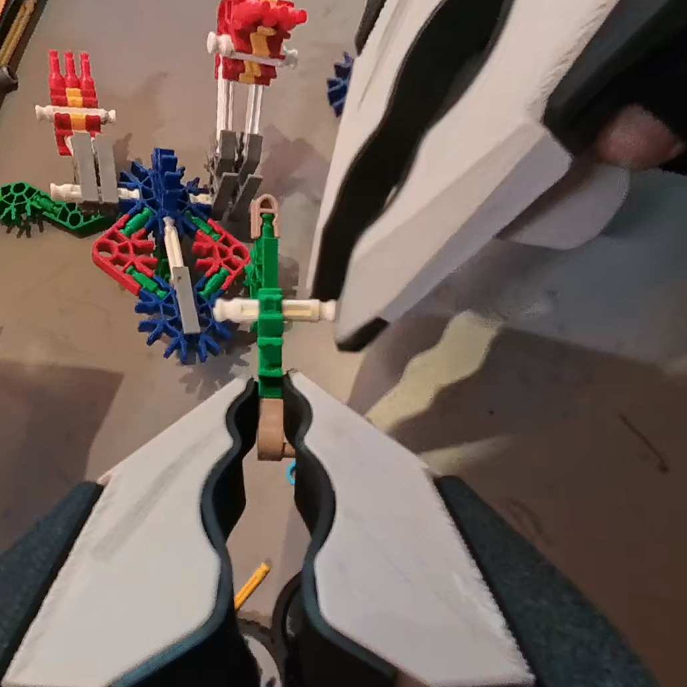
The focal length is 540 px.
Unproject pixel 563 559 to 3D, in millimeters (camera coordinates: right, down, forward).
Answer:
(73, 76, 183)

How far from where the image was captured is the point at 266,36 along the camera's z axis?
0.20 m

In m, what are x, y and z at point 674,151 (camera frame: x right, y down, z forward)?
(0.065, -0.036, 0.127)

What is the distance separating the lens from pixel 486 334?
0.707 ft

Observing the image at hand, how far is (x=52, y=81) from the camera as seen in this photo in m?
0.24

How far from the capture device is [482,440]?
201mm

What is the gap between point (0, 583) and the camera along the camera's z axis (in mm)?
65

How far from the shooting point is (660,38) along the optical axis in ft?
0.33

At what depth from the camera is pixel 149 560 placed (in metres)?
0.07

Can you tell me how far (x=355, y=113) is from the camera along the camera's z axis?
0.485ft

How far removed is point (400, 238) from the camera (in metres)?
0.13
